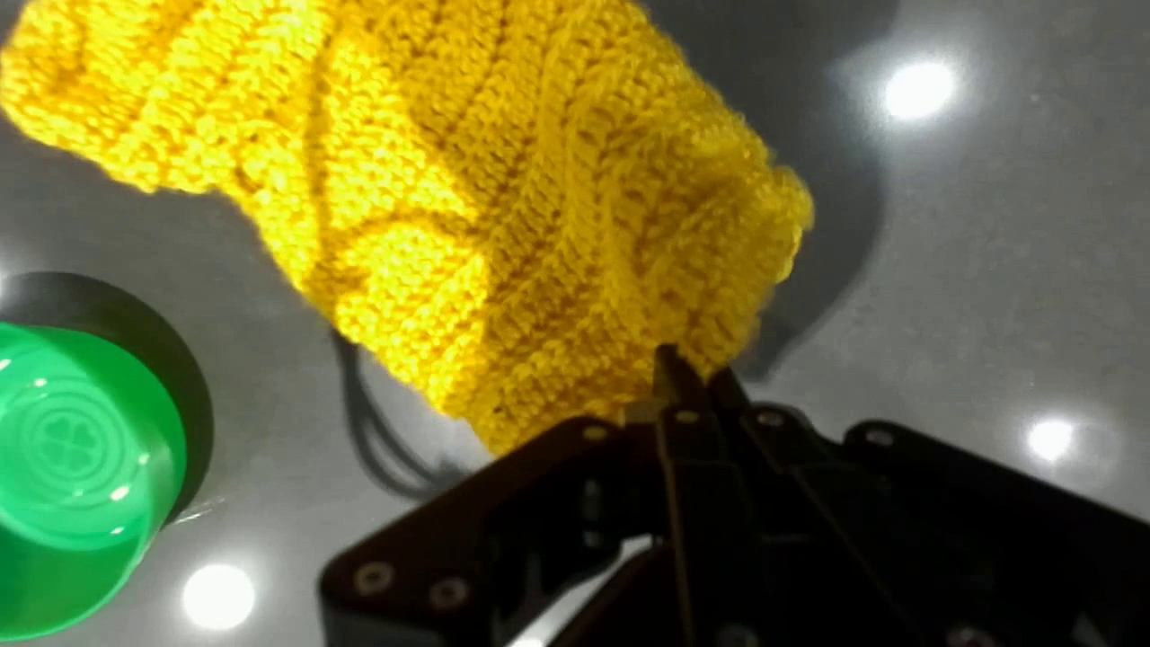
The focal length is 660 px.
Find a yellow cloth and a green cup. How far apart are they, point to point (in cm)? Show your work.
Yellow cloth: at (521, 205), depth ~ 20.1 cm
Green cup: at (93, 446), depth ~ 27.2 cm
Difference across the image ~ 20.2 cm
Depth difference = 27.2 - 20.1 = 7.1 cm
Total distance = sqrt(difference across the image**2 + depth difference**2) = sqrt(20.2**2 + 7.1**2) = 21.4 cm
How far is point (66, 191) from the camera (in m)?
0.265
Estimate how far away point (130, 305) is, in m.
0.270
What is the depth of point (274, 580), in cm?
29.1
